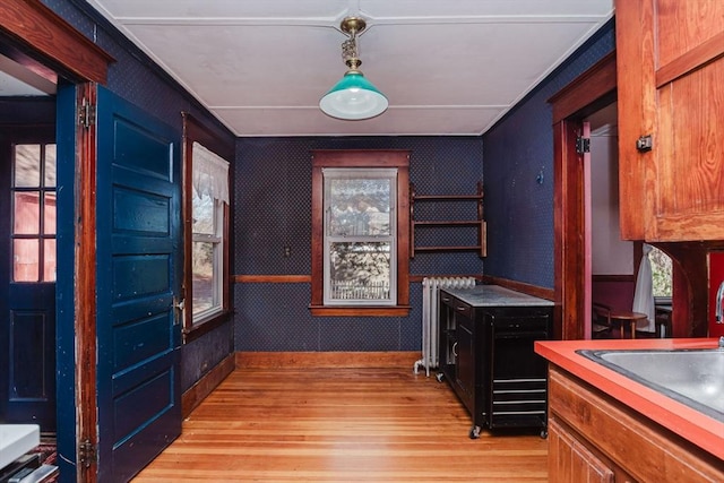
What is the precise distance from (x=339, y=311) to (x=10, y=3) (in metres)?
3.49

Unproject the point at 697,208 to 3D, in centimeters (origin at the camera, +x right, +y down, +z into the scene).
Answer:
(112, -11, 132)

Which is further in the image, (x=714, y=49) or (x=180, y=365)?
(x=180, y=365)

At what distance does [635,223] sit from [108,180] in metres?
2.52

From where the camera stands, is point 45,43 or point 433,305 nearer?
point 45,43

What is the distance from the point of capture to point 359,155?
14.3ft

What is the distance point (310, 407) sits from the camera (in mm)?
3295

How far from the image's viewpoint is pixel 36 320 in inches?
114

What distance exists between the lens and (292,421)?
120 inches

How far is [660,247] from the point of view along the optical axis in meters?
1.66

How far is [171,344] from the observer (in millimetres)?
2719

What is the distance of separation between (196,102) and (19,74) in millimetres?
1171

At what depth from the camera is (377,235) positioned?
443cm

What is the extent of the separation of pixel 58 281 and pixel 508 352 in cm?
276

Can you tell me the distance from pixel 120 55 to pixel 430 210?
10.3 feet

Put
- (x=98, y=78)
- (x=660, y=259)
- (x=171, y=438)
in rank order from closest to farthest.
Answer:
(x=98, y=78)
(x=171, y=438)
(x=660, y=259)

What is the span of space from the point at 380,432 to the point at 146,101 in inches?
110

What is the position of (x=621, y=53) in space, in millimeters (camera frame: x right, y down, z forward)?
(1059, -766, 1615)

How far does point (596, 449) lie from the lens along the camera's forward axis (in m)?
1.30

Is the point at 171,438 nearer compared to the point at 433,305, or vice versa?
the point at 171,438

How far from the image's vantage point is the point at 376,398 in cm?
347

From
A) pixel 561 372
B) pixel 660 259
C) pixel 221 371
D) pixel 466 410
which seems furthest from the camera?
pixel 660 259

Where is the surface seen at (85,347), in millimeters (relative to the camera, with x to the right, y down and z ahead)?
(-1421, 546, 2033)
